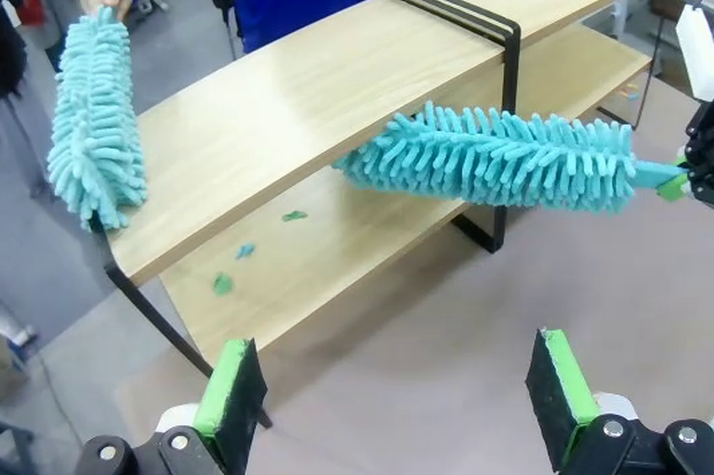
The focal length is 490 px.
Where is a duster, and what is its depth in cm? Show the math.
Location: (507, 158)
Endpoints: (506, 205), (516, 117)
Apparent size = √((516 − 506)² + (205 − 117)²) = 89 px
Actual size ≈ 7.7 cm
Depth = focal length × actual size ÷ apparent size = 490 × 7.7 ÷ 89 = 42.4 cm
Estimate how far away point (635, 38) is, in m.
2.300
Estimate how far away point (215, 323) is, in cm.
49.5
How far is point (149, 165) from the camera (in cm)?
39.3
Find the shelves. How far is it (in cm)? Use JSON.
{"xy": [371, 72], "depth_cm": 44.1}
